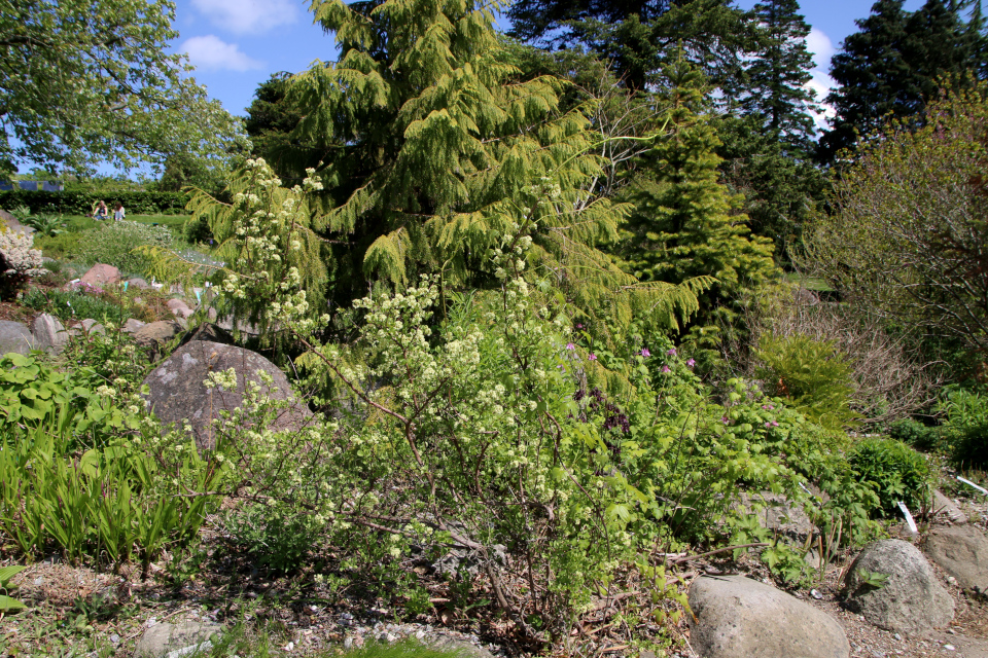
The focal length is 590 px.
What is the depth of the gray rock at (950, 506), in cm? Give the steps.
Endpoints: (932, 492), (967, 520)
Actual span ~ 35.5 cm
Span in pixels = sqrt((967 - 932)**2 + (520 - 492)**2) = 45 px
Distance = focal length * actual span / span in pixels = 590 * 35.5 / 45 = 465.4 cm
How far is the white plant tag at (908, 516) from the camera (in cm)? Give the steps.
Endpoints: (899, 500), (916, 535)
Actual span ~ 28.5 cm
Span in pixels = sqrt((916 - 899)**2 + (535 - 500)**2) = 39 px
Distance = focal length * actual span / span in pixels = 590 * 28.5 / 39 = 431.2 cm
